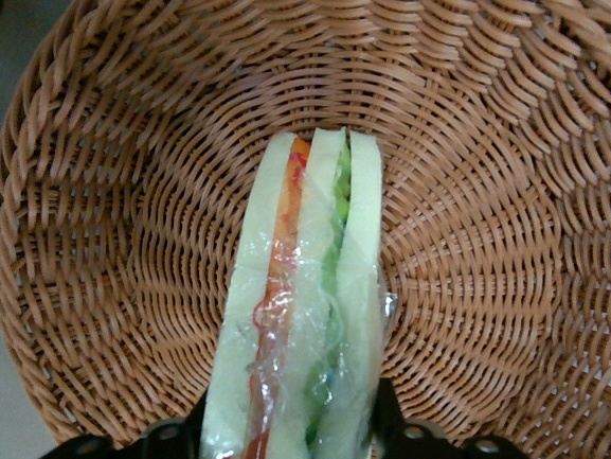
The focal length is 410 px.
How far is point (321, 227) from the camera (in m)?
0.149
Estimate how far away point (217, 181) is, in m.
0.199
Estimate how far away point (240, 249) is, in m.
0.146
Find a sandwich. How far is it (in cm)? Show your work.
Position in the image: (302, 351)
Edge pixels: (224, 312), (386, 333)
Span in pixels = sqrt((386 - 224)^2 + (333 - 312)^2) = 163 px
Real span: about 5.8 cm
Distance = focal length * real span / span in pixels = 410 * 5.8 / 163 = 14.6 cm
